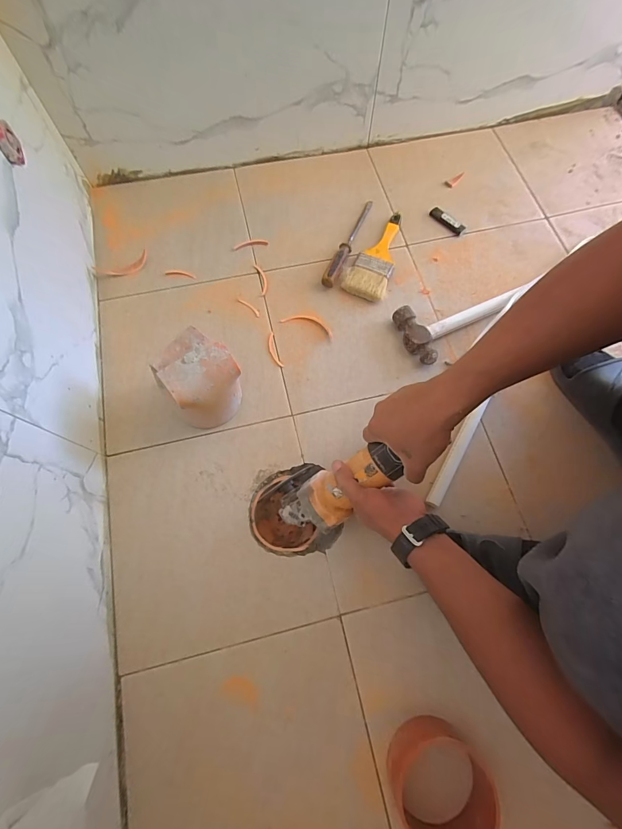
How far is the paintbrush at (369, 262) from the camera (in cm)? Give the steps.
Opposite edges: (396, 213), (369, 302)
Physical span across the line of sight ≈ 18.1 cm
Apparent span = sqrt((396 - 369)^2 + (302 - 213)^2) = 93 px
Focal length ≈ 360 px
Distance from the camera = focal length * physical span / apparent span = 360 * 18.1 / 93 = 70.1 cm
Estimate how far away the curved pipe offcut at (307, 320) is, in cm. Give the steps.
Opposite edges: (281, 318), (332, 335)
Physical span across the line of sight ≈ 9.7 cm
Apparent span = sqrt((332 - 281)^2 + (335 - 318)^2) = 54 px
Distance from the camera = focal length * physical span / apparent span = 360 * 9.7 / 54 = 64.7 cm
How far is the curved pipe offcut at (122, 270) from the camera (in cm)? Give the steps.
Opposite edges: (93, 274), (147, 254)
Physical span across the line of sight ≈ 10.8 cm
Apparent span = sqrt((147 - 93)^2 + (274 - 254)^2) = 58 px
Distance from the camera = focal length * physical span / apparent span = 360 * 10.8 / 58 = 67.0 cm
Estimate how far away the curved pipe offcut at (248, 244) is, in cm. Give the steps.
Opposite edges: (233, 247), (268, 242)
Physical span across the line of sight ≈ 7.1 cm
Apparent span = sqrt((268 - 233)^2 + (247 - 242)^2) = 35 px
Distance from the camera = focal length * physical span / apparent span = 360 * 7.1 / 35 = 73.0 cm
